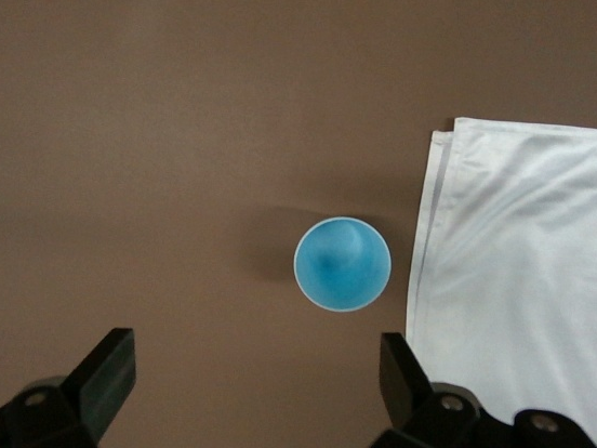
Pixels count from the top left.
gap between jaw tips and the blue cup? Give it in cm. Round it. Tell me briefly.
The fingertips are 26 cm from the blue cup.
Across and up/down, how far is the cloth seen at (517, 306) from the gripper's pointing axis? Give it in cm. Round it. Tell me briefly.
Move 24 cm right and 7 cm down.
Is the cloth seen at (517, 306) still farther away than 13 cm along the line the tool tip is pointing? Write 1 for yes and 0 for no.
1
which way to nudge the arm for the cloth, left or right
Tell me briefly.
Going by the photo, right.
